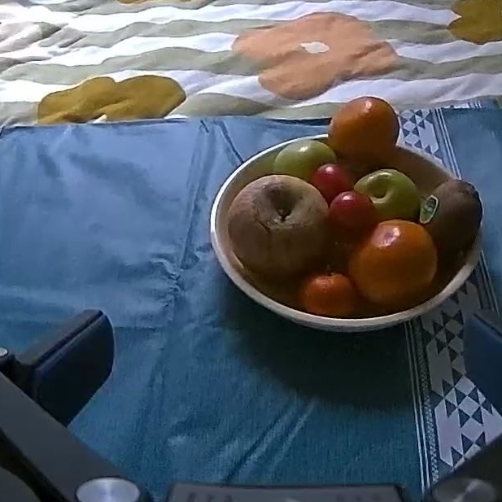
### Let me check the distance from the large brownish apple at [281, 224] to the brown kiwi at [457, 208]. Answer in a sentence.
A straight line from the large brownish apple to the brown kiwi would be 12.4 centimeters long.

### So how far away from us is the large brownish apple in this picture? Answer in a sentence.
Judging by eye, the large brownish apple is 40.2 centimeters from the camera.

### For my lab report, what is the width of the large brownish apple? Answer in a sentence.
The large brownish apple is approximately 6.9 centimeters in width.

### From the round cream bowl at [464, 273], how far is the orange at [392, 265]? Answer in a sentence.
Taking depth into account, the round cream bowl and the orange are 5.3 centimeters apart.

